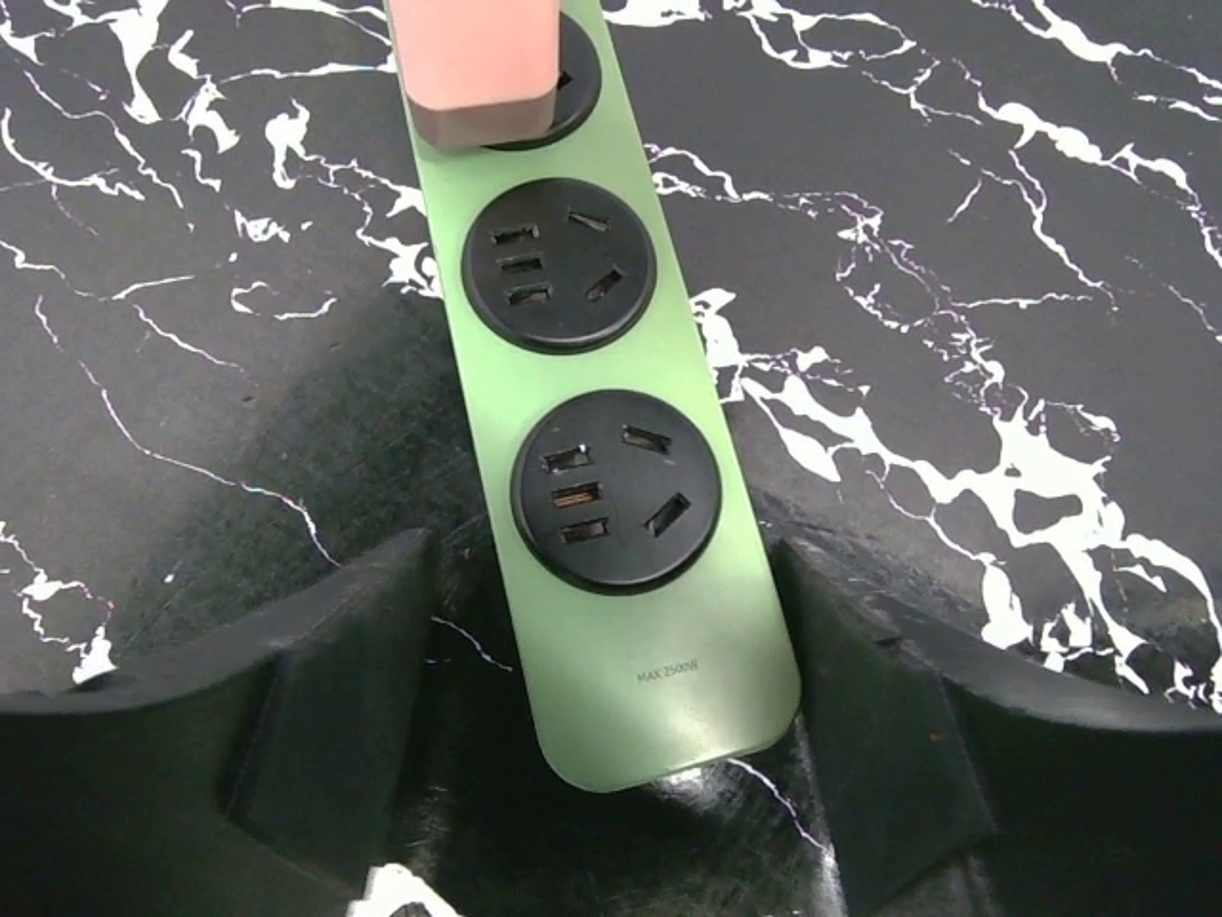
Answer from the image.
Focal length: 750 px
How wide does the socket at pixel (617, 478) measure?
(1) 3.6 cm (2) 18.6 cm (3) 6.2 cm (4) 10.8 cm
(1)
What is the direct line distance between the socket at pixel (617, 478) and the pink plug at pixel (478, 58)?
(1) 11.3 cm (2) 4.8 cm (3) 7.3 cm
(3)
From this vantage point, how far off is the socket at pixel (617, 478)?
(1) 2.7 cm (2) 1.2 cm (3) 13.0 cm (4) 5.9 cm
(3)
